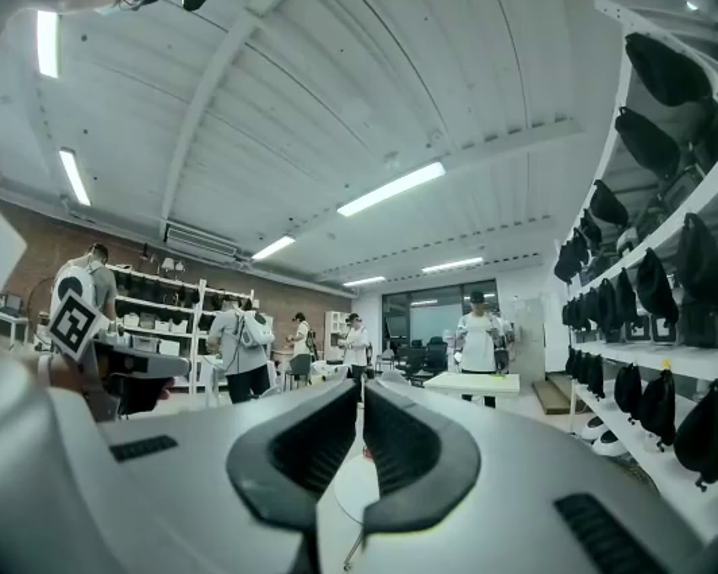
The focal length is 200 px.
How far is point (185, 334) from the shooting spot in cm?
285.2

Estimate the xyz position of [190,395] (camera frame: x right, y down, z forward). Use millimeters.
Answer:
(-2811, 1826, 2615)

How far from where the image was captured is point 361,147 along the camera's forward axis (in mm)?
1740

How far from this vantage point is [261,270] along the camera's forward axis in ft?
14.629

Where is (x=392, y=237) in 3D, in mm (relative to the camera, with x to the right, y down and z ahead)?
(586, -886, 3516)

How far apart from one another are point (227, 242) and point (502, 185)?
14.659 ft

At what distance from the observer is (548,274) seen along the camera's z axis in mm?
3540

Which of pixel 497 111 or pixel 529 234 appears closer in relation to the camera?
pixel 497 111

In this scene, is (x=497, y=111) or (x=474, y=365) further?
(x=474, y=365)

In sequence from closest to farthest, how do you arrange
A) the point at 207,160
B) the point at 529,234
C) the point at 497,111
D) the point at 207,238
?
the point at 497,111 < the point at 207,160 < the point at 529,234 < the point at 207,238

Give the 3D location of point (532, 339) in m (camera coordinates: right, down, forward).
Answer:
(3.614, 1.119, 3.430)

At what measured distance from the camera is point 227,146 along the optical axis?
159.8cm

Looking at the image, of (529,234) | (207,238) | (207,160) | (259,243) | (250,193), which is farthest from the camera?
(259,243)

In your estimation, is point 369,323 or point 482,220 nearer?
point 482,220

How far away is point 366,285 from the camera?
213.75 inches

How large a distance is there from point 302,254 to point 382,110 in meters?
3.360

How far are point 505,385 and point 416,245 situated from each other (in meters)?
2.909

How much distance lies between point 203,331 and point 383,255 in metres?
3.833

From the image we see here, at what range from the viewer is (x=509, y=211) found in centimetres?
250.9

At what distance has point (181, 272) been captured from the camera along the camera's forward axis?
2.950 meters

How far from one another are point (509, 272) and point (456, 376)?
12.106ft

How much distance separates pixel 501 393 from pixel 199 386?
461.5cm

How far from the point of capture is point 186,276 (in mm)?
3321
